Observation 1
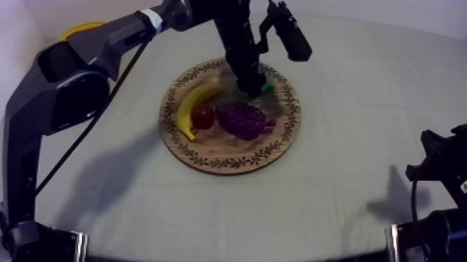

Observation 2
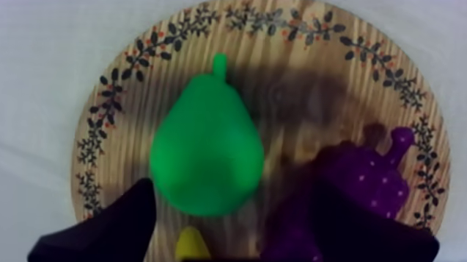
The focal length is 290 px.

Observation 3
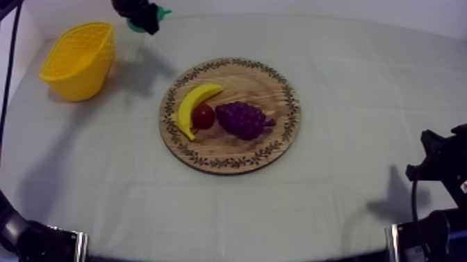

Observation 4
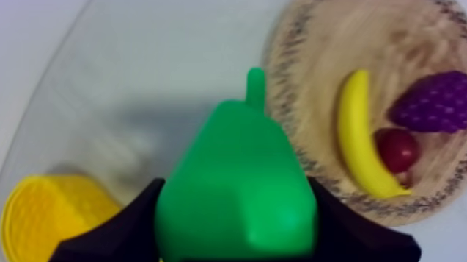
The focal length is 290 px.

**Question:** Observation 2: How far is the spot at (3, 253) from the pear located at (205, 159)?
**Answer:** 321 millimetres

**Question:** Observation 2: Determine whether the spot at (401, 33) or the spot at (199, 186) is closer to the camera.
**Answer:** the spot at (199, 186)

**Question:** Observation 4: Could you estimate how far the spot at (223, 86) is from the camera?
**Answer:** 326 millimetres

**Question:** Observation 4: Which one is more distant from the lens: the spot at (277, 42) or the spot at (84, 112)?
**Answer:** the spot at (84, 112)

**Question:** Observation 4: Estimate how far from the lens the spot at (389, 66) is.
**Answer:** 299 millimetres

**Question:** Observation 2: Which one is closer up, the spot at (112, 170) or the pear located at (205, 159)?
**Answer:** the pear located at (205, 159)

